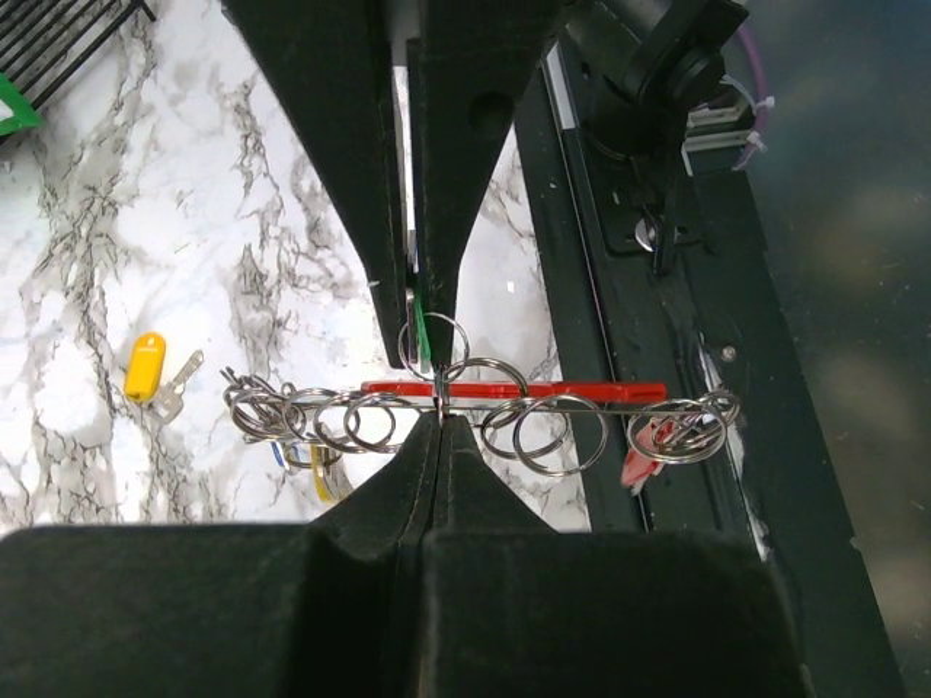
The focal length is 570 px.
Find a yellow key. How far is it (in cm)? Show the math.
Position in the image: (143, 374)
Edge pixels: (137, 402), (152, 333)
Size in pixels = √((152 - 137)² + (402 - 333)²) = 71 px
True size ≈ 4.8 cm
Distance from the camera = focal length · true size / size in pixels = 570 · 4.8 / 71 = 38.5 cm
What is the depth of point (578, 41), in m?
0.344
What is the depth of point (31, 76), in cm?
45.0
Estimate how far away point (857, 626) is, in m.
0.339
